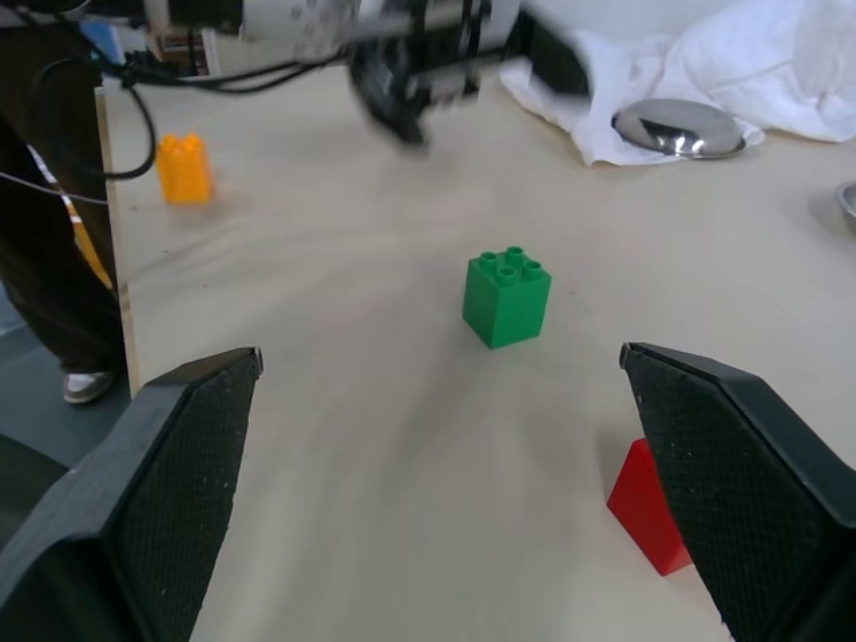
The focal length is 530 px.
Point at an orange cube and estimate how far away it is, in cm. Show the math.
Position in the image: (186, 169)
Endpoints: (184, 135), (184, 203)
Span in pixels = 203 - 135 = 68 px
Physical span: about 5.0 cm
Depth = focal length * physical span / span in pixels = 530 * 5.0 / 68 = 39.0 cm
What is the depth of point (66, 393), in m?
1.176
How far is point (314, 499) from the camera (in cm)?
19.9
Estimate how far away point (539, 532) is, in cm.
18.9
